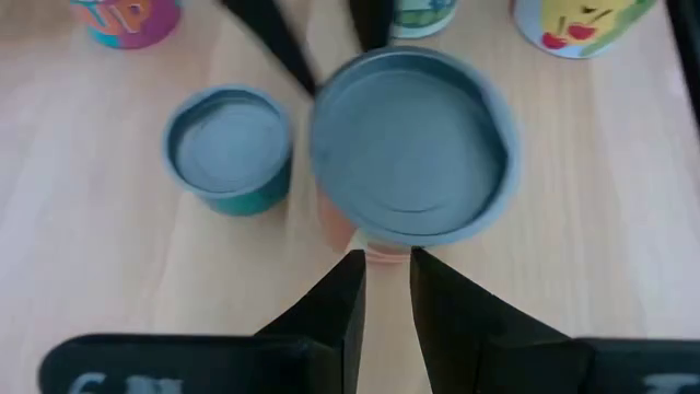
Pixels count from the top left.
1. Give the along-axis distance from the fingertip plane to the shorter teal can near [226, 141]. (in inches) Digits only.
3.5
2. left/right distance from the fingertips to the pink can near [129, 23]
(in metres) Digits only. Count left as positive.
+0.147
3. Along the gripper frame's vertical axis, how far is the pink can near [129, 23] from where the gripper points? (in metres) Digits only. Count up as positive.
+0.084
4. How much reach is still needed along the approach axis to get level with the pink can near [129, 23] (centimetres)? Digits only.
14.0
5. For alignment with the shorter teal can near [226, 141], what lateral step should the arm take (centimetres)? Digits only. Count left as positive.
+7.7
